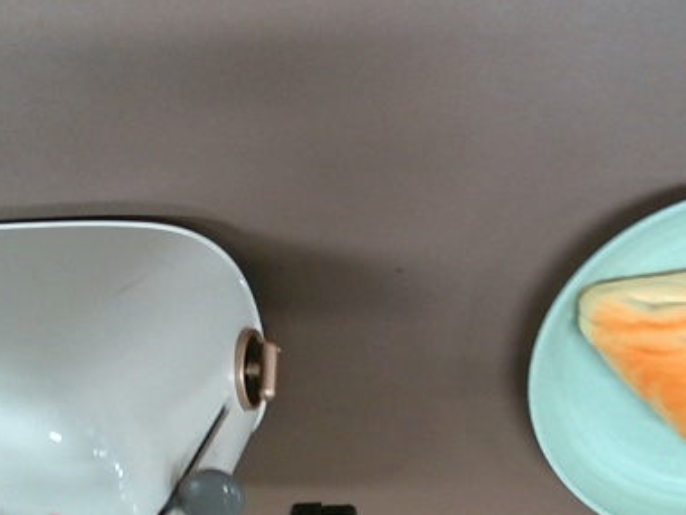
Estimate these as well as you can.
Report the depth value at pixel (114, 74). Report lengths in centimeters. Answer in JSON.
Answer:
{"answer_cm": 33.9}
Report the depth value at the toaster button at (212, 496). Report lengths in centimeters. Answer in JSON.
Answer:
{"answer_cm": 24.9}
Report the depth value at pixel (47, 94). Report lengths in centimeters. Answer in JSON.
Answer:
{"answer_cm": 34.7}
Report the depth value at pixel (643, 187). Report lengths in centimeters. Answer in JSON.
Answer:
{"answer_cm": 31.8}
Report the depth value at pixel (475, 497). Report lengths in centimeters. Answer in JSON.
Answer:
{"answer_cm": 39.7}
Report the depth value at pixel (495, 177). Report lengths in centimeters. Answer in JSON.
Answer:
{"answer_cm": 32.7}
